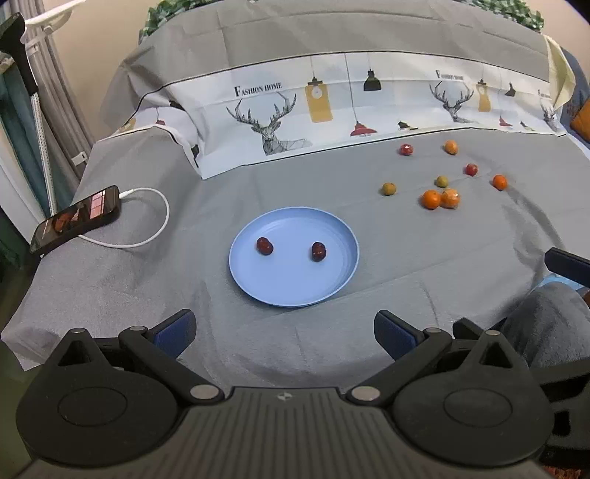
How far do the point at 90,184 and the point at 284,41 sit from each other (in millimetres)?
582

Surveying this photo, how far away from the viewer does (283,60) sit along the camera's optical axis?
60.7cm

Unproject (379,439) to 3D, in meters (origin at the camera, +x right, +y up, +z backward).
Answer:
(0.019, -0.040, -0.044)

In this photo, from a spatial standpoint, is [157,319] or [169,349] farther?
[157,319]

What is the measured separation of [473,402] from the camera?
0.155ft

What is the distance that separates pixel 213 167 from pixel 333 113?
0.359m

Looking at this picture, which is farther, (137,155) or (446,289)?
(137,155)

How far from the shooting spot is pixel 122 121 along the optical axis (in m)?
0.646

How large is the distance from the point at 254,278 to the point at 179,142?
35.7 centimetres

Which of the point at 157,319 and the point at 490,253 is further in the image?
the point at 490,253

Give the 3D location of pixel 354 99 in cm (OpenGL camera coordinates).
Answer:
(19.1, 41.4, -68.0)

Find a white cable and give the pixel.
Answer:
(148, 240)

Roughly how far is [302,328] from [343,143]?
0.500 meters

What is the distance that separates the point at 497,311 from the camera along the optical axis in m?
0.320

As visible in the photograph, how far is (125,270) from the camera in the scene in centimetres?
29.1

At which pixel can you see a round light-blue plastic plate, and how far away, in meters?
(295, 291), 0.393 meters

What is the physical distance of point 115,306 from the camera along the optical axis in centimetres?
25.5

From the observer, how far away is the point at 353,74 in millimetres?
640

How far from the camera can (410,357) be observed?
7.5 centimetres

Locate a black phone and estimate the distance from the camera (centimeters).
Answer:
(76, 219), 29.7 centimeters
